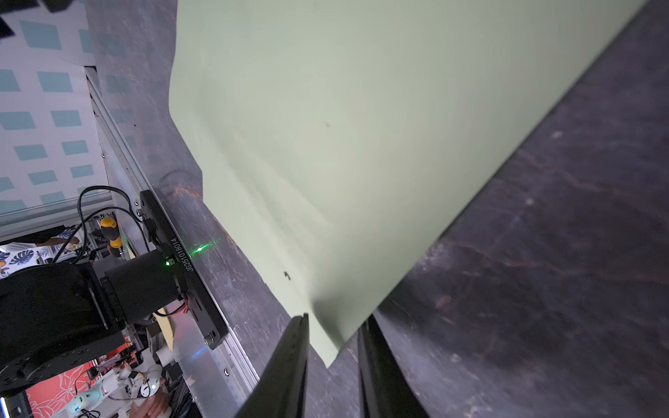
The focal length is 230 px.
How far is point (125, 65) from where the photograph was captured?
228 mm

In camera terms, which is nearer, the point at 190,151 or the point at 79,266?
the point at 190,151

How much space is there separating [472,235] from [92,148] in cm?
61.2

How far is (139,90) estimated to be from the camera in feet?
0.73

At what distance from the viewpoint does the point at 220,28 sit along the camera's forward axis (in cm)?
9.8

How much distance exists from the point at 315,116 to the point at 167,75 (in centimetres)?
16.0

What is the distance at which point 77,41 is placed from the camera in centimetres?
31.9

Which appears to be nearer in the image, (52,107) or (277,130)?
(277,130)

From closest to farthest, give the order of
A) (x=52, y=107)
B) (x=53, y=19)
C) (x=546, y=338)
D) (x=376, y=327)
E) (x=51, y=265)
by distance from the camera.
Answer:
(x=546, y=338) → (x=376, y=327) → (x=51, y=265) → (x=53, y=19) → (x=52, y=107)

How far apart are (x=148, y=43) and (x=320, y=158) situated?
0.20 meters

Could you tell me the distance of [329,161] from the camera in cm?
8.0

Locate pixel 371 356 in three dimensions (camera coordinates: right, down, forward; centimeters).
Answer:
(1.4, 4.7, 7.7)

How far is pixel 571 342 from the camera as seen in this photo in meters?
0.06

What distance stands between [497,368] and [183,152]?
8.97 inches

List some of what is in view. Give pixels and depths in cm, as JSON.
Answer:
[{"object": "black base plate", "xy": [202, 318], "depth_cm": 27.3}]

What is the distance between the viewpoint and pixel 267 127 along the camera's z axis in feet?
0.31

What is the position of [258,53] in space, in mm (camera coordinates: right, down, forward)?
(-26, -51, 86)

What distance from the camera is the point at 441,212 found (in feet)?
0.24
